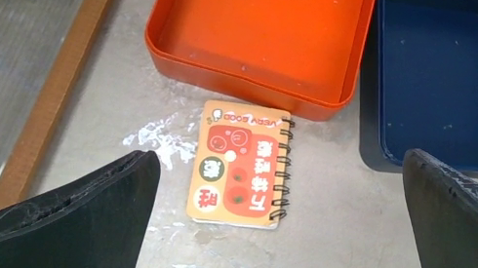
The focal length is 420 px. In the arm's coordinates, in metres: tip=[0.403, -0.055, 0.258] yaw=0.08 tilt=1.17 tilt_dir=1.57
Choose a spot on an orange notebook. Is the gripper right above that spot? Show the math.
Orange notebook: pixel (238, 191)
Spot straight below the gripper: (240, 202)
Error right in the picture ≈ -0.002 m
Error up in the picture ≈ 0.009 m
Picture right, in the arm's axes = (cos(yaw), sin(yaw)) = (cos(0.08), sin(0.08)) = (0.997, 0.080)
Picture up, in the arm's axes = (-sin(yaw), cos(yaw)) = (-0.080, 0.997)
Move = error right × picture right + error up × picture up = -0.002 × (0.997, 0.080) + 0.009 × (-0.080, 0.997) = (-0.003, 0.009) m
New position = tip + move = (0.403, -0.055) + (-0.003, 0.009) = (0.400, -0.046) m
Length of the move = √((-0.003)² + 0.009²) = 0.009 m
Lined up (within 0.02 m)? 0.009 < 0.02, so yes
